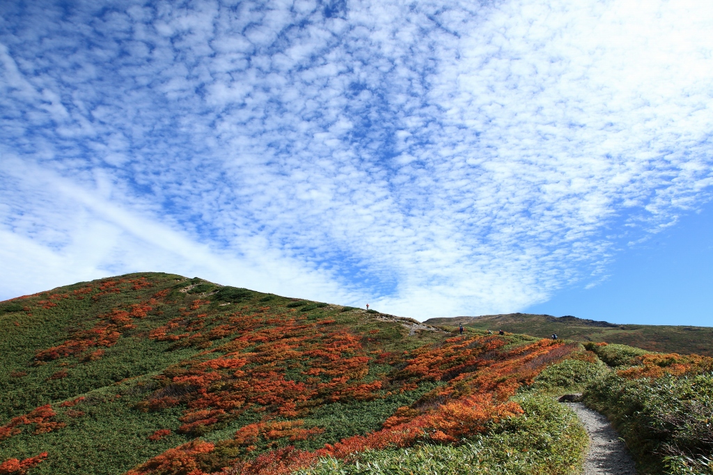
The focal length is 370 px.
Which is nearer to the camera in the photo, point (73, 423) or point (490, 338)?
point (73, 423)

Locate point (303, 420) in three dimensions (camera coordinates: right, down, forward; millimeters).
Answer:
(-3653, 12535, 25672)

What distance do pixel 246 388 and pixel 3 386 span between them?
25.9 meters

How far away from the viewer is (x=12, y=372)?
39969 millimetres

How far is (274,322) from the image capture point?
52.2m

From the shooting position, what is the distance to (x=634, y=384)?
19.0 meters

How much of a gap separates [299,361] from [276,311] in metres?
19.6

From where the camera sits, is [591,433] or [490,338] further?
[490,338]

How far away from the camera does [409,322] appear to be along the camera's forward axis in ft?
167

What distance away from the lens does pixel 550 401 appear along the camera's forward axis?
17875mm

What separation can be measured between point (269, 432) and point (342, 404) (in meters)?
6.77

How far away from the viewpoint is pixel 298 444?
21.5 metres

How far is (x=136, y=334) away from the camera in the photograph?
4934cm

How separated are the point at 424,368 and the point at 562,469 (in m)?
21.4

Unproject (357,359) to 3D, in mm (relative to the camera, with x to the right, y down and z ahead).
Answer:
(106, 12365, 38094)

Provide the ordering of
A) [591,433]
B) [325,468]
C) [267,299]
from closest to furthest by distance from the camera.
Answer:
[325,468], [591,433], [267,299]

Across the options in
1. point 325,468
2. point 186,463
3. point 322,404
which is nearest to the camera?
point 325,468

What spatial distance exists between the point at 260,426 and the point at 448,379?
50.2ft

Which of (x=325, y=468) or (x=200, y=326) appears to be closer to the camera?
(x=325, y=468)

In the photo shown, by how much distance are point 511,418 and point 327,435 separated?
1200 centimetres

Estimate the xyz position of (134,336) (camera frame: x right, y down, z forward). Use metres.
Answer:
(-29.01, 12.89, 48.97)

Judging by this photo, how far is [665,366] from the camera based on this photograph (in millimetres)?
24266

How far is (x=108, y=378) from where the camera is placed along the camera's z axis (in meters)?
38.6
